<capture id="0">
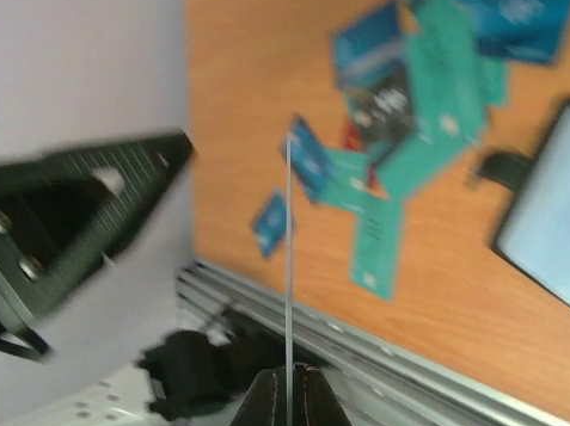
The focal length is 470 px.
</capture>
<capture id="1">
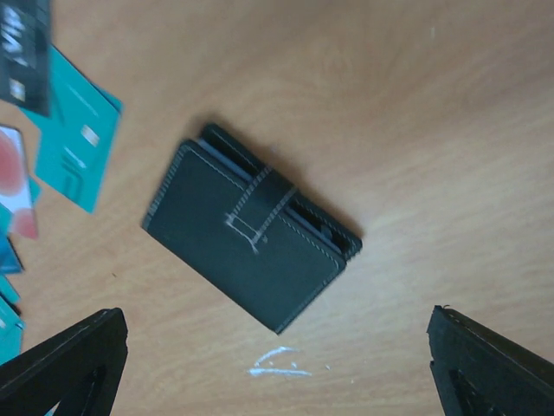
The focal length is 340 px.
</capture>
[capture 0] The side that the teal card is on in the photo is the right.
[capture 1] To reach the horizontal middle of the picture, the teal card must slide right.
